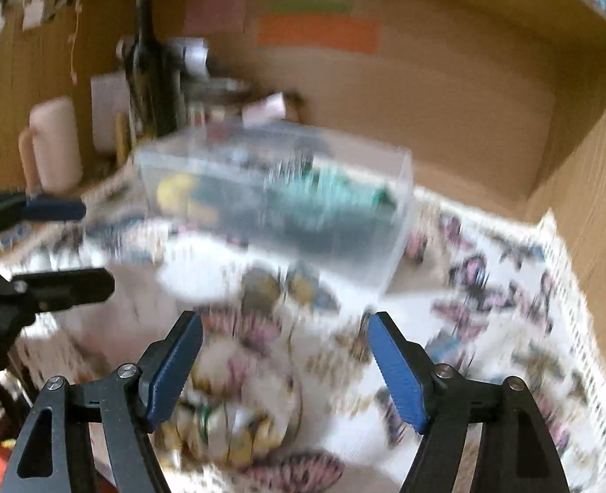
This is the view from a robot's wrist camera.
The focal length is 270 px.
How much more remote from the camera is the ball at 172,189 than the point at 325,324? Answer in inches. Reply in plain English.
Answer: The range offset of the ball at 172,189 beyond the point at 325,324 is 1.7 inches.
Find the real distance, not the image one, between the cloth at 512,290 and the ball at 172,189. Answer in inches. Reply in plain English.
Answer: distance from the cloth at 512,290 to the ball at 172,189 is roughly 13.9 inches
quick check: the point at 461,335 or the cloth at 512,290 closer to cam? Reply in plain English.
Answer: Between the point at 461,335 and the cloth at 512,290, the one more in the foreground is the point at 461,335.
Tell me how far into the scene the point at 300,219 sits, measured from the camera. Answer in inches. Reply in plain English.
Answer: From the lens, the point at 300,219 is about 8.0 inches away.
